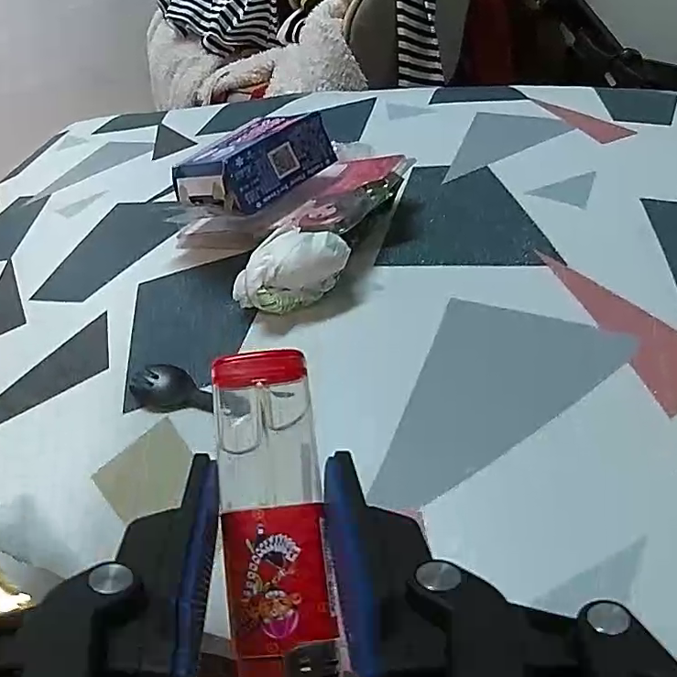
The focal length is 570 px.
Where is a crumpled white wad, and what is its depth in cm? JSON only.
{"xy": [292, 264], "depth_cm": 30.1}
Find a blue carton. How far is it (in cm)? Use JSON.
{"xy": [257, 159], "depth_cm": 33.9}
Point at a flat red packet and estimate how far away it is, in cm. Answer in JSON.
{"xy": [344, 197], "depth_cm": 34.5}
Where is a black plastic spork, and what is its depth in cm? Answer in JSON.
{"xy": [166, 388], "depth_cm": 29.2}
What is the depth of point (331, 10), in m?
0.705
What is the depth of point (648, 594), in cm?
15.4
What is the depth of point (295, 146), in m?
0.351
